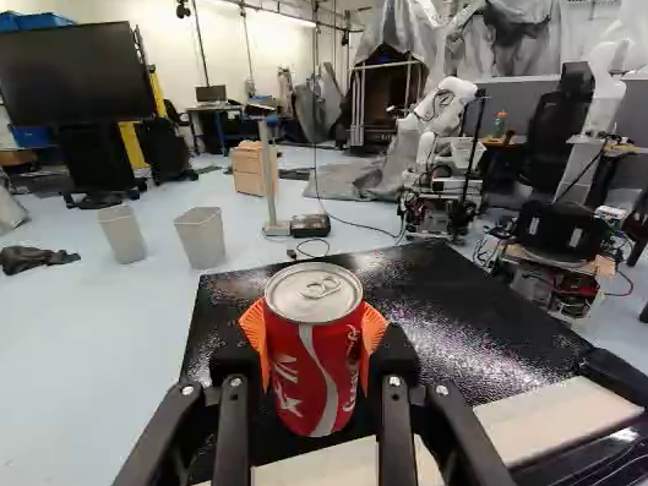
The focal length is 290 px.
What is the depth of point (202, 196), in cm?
387.2
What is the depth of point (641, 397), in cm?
26.4
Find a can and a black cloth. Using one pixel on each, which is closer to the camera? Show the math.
Can: pixel (312, 305), depth ≈ 15.8 cm
Black cloth: pixel (16, 258), depth ≈ 222.0 cm
Compare the depths: 15.8 < 222.0
Closer to the camera: can
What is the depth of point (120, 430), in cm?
109.3
